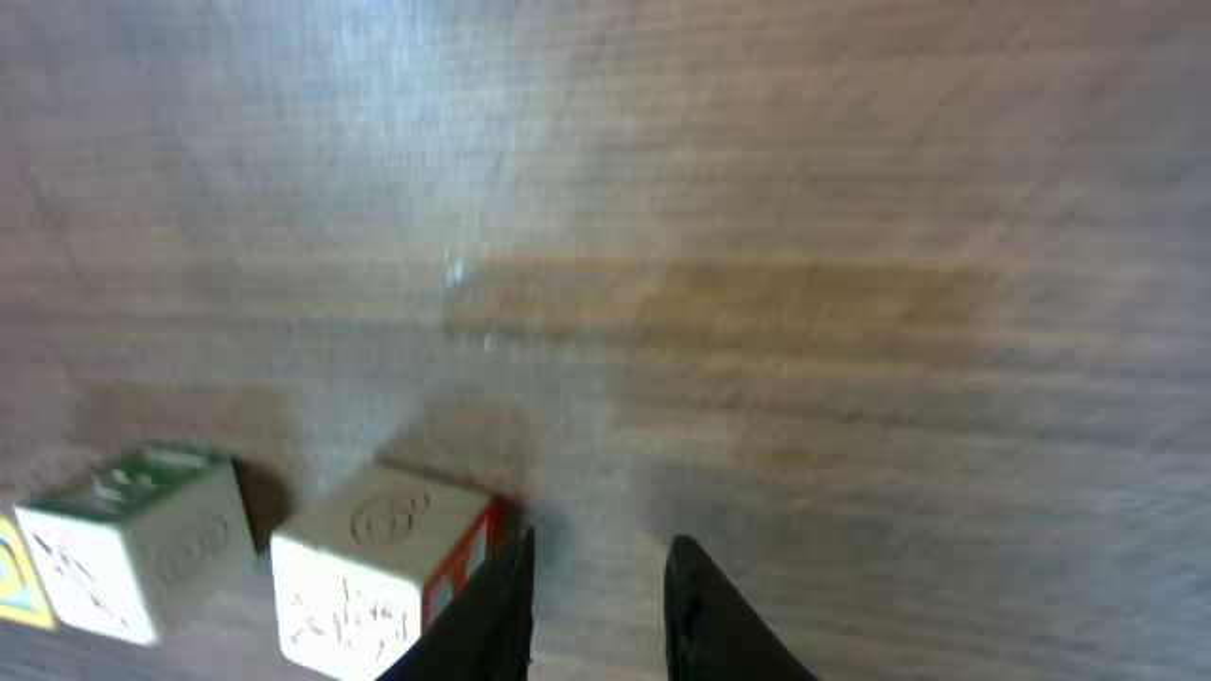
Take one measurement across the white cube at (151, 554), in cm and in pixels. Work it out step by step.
Real span ≈ 4.0 cm
Edge pixels: (108, 465), (182, 616)
Span in pixels = √((182 − 108)² + (616 − 465)²) = 168 px
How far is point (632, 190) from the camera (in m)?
0.10
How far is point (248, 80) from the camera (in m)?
0.11
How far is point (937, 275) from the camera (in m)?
0.09
